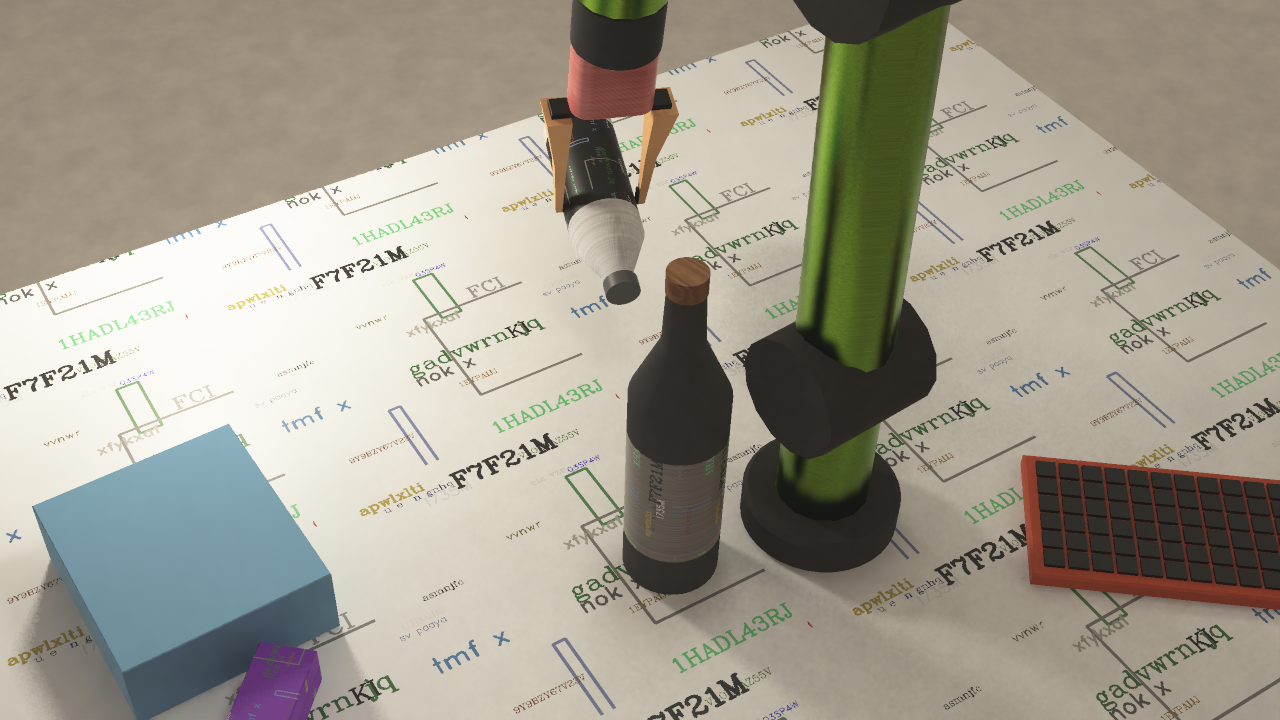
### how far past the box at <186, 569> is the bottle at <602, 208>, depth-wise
about 0.6 ft

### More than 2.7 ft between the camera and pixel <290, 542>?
yep

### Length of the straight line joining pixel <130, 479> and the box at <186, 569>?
about 0.3 ft

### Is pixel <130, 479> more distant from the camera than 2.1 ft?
yep

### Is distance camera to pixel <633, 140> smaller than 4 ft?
nope

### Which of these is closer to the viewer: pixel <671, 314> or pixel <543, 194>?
pixel <671, 314>

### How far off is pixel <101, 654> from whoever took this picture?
about 4.0 ft

